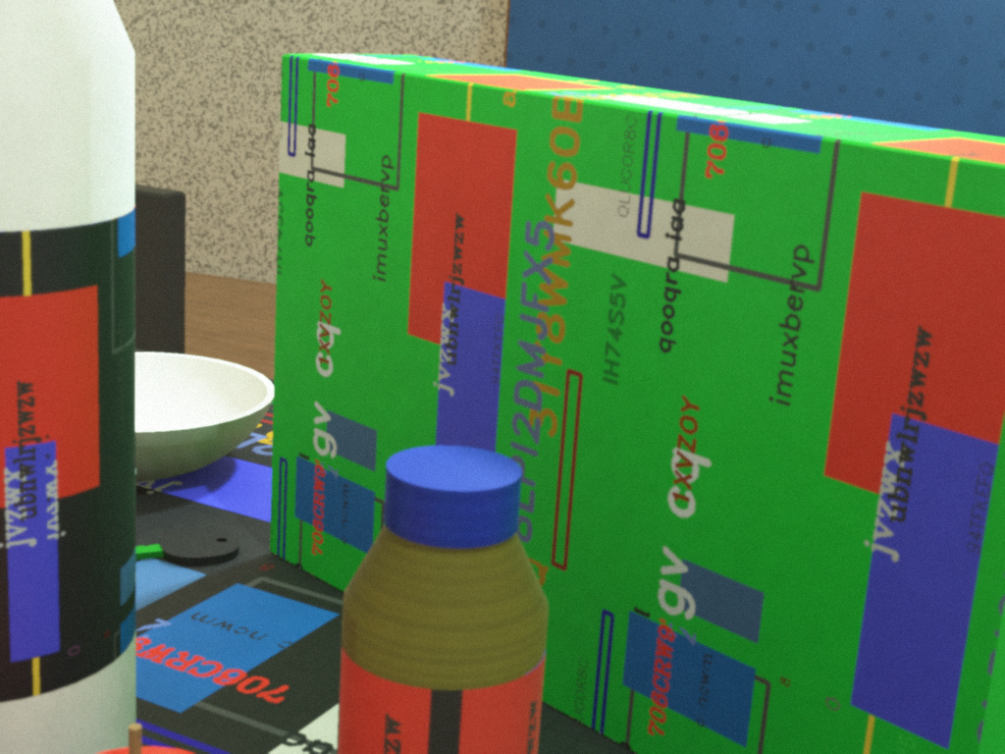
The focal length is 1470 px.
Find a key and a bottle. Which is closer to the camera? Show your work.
Key: at (193, 547), depth ≈ 52.5 cm
Bottle: at (444, 615), depth ≈ 31.2 cm
Compare the depths: 31.2 < 52.5
Answer: bottle
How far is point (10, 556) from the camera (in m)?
0.331
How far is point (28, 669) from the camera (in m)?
0.340
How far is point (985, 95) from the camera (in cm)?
131.8
